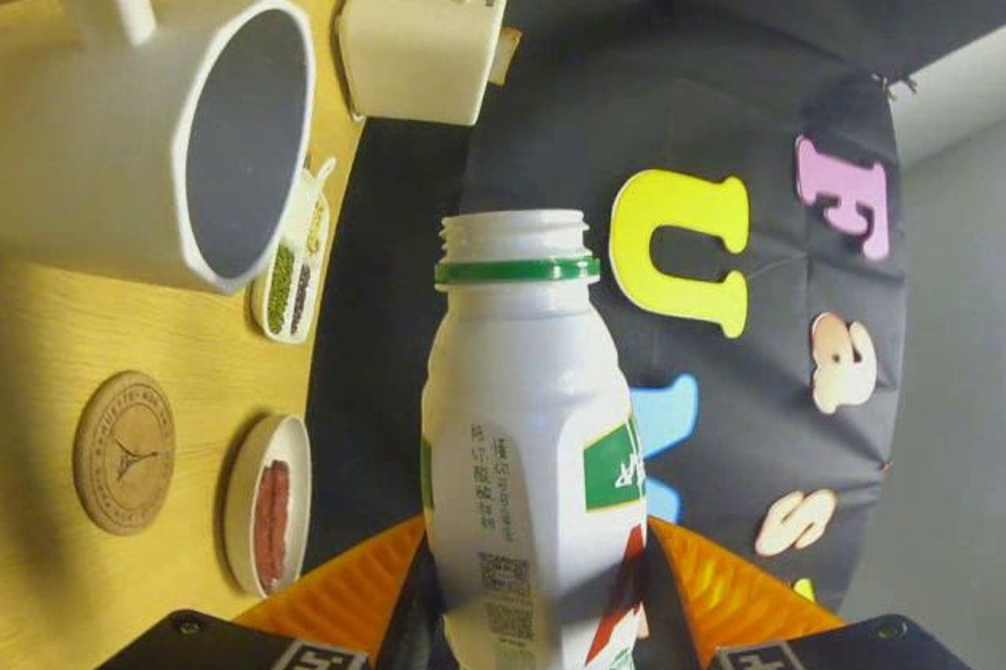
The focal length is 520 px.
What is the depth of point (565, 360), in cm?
10.3
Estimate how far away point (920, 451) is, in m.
1.015
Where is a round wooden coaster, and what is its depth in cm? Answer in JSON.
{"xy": [127, 418], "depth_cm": 17.9}
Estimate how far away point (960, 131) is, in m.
1.105
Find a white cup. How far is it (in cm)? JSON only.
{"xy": [147, 157], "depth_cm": 8.4}
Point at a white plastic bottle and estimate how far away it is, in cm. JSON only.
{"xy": [531, 450], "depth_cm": 9.8}
